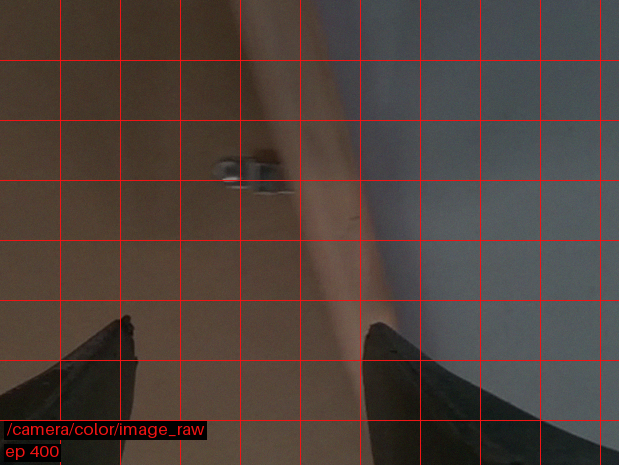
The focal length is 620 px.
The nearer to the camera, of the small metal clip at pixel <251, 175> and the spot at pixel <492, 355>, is the small metal clip at pixel <251, 175>.
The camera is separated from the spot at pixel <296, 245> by 16.9 centimetres.
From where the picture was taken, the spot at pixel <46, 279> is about 17.5 centimetres away.
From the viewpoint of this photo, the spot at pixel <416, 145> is 15.8 centimetres away.
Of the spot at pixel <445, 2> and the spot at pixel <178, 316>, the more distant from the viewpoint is the spot at pixel <178, 316>.
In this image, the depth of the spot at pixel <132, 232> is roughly 16.7 centimetres.
